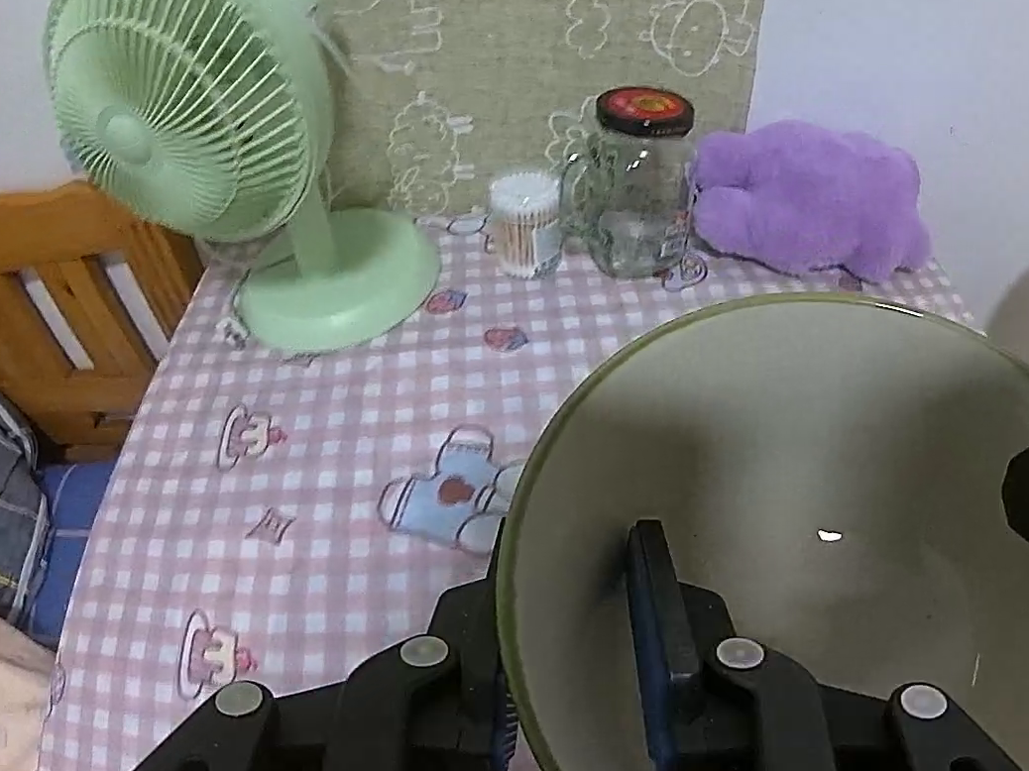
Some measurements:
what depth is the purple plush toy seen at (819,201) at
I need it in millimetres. 461 millimetres, roughly.
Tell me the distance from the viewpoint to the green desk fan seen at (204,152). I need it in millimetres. The depth is 261 millimetres.
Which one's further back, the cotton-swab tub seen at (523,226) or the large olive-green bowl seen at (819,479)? The cotton-swab tub, it's more distant.
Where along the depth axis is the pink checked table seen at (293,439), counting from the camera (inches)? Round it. It's about 15 inches away.
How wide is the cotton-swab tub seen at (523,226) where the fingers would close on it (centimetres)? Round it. Around 6 centimetres, I'd say.
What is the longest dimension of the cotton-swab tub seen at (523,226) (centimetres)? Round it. close to 9 centimetres
